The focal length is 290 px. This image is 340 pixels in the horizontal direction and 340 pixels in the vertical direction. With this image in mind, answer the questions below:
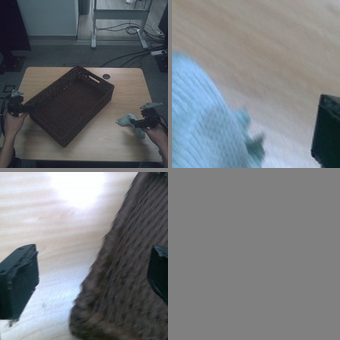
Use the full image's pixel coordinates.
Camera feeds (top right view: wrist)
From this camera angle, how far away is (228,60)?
191mm

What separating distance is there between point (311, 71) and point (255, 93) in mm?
42

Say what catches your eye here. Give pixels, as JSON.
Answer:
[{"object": "cloth", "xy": [192, 127]}]

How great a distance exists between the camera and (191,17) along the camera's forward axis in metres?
0.198

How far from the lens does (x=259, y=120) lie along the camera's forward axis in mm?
179

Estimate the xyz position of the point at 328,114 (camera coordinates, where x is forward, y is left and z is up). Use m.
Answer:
(0.094, -0.021, -0.009)

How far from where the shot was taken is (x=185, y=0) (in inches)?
8.00

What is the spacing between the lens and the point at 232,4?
210mm

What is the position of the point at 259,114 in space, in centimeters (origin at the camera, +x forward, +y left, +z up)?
(18.0, -0.1, -1.9)

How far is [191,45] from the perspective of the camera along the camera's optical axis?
189mm

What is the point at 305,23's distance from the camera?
21.7cm

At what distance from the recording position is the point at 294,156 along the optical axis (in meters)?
0.175
